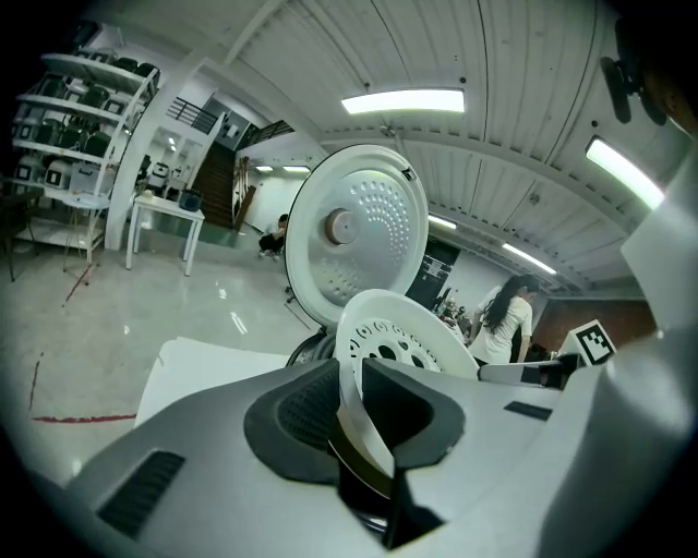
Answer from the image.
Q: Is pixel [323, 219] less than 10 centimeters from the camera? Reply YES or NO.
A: NO.
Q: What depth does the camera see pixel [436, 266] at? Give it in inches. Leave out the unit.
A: 173.5
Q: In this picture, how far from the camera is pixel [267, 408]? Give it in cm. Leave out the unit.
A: 5.5
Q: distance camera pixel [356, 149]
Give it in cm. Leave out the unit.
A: 15.3
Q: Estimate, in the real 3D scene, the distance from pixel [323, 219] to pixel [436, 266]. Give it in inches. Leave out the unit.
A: 194.0
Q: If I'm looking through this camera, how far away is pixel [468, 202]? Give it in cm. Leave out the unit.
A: 252.0
